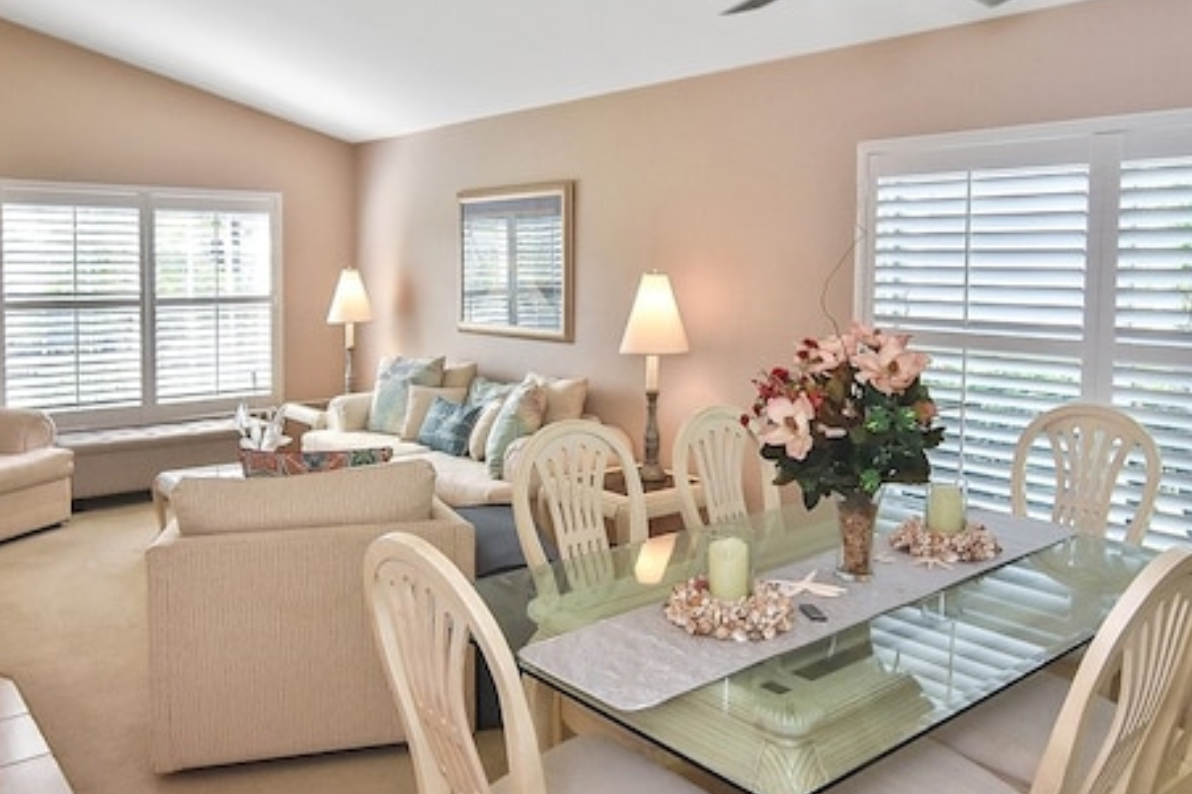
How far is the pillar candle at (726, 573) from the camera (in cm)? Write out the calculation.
Opposite edges: (728, 536), (730, 603)
Real span ~ 14.2 cm
Apparent span = sqrt((730 - 728)**2 + (603 - 536)**2) = 67 px
Focal length ~ 1060 px
Distance = focal length * real span / apparent span = 1060 * 14.2 / 67 = 224.7 cm
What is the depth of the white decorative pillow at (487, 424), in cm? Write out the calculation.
Opposite edges: (499, 394), (477, 461)
Real span ~ 39.3 cm
Apparent span = sqrt((499 - 477)**2 + (461 - 394)**2) = 71 px
Distance = focal length * real span / apparent span = 1060 * 39.3 / 71 = 586.7 cm
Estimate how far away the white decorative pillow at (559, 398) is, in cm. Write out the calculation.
Opposite edges: (530, 377), (583, 378)
Real span ~ 28.8 cm
Apparent span = sqrt((583 - 530)**2 + (378 - 377)**2) = 53 px
Distance = focal length * real span / apparent span = 1060 * 28.8 / 53 = 576.0 cm
